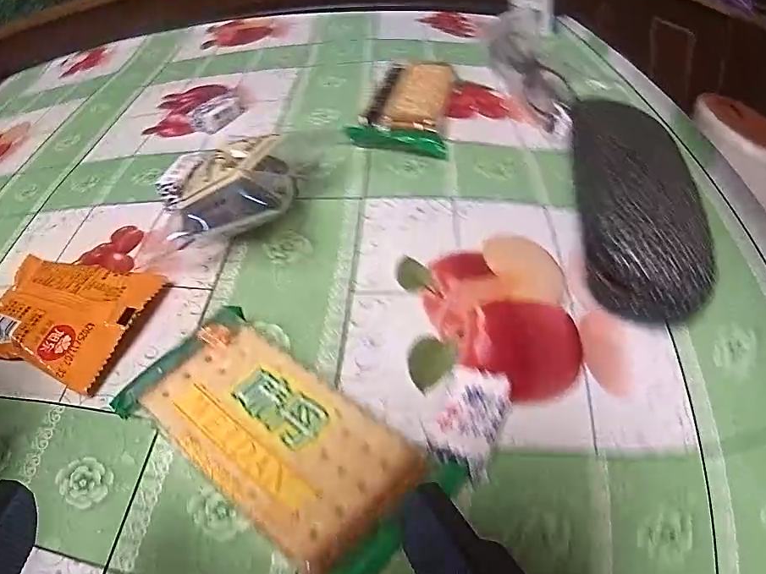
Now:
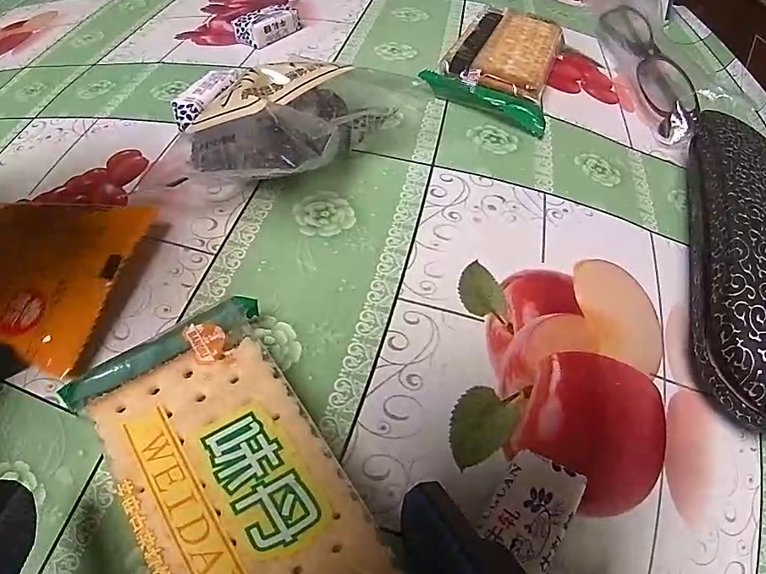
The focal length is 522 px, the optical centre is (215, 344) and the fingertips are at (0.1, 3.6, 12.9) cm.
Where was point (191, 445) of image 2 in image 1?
[225, 399]
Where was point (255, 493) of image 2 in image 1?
[280, 415]
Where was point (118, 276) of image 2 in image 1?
[132, 322]
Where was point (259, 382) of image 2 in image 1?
[260, 350]
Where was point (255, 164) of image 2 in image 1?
[238, 218]
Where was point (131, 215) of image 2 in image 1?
[141, 275]
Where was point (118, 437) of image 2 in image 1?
[170, 411]
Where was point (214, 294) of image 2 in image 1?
[215, 312]
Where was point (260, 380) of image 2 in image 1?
[261, 349]
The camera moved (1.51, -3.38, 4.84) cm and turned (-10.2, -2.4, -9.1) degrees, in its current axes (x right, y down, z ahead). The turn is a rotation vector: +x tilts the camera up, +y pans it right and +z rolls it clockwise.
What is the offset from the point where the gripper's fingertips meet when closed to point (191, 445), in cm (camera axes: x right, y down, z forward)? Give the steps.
In image 1: (225, 399)
Lens distortion: small
Corrected for the turn = (225, 399) rotated by (10.2, 2.4, 9.1) degrees = (245, 309)
Parallax in y = 309 - 445 = -136 px
Pixels from centre = 309 - 344 = -35 px
Depth = (focal length · move down - pixels from centre · move ahead) / parallax = (522 · (-3.38) - (-35) · 4.84) / (-136) = (-1764.36 - (-169.4)) / (-136) = -1594.96 / (-136) = 11.7 cm
Right of the camera = (x - centre x) · depth / focal length = (191 - 215) · 11.7 / 522 = -0.5 cm
Down from the camera = (y - centre y) · depth / focal length = (445 - 344) · 11.7 / 522 = 2.3 cm
From the fingertips = (right, down, depth) - fingertips = (-0.5, 2.3, 11.7) - (0.1, 3.6, 12.9) = (-0.6, -1.3, -1.2) cm
Between the fingers? maybe
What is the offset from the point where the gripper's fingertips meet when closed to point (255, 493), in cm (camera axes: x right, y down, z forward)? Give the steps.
In image 1: (280, 415)
Lens distortion: small
Corrected for the turn = (280, 415) rotated by (10.2, 2.4, 9.1) degrees = (297, 333)
Parallax in y = 333 - 493 = -160 px
Pixels from centre = 333 - 344 = -11 px
Depth = (focal length · move down - pixels from centre · move ahead) / parallax = (522 · (-3.38) - (-11) · 4.84) / (-160) = (-1764.36 - (-53.24)) / (-160) = -1711.12 / (-160) = 10.7 cm
Right of the camera = (x - centre x) · depth / focal length = (255 - 215) · 10.7 / 522 = 0.8 cm
Down from the camera = (y - centre y) · depth / focal length = (493 - 344) · 10.7 / 522 = 3.1 cm
From the fingertips = (right, down, depth) - fingertips = (0.8, 3.1, 10.7) - (0.1, 3.6, 12.9) = (0.7, -0.5, -2.2) cm
Between the fingers? maybe
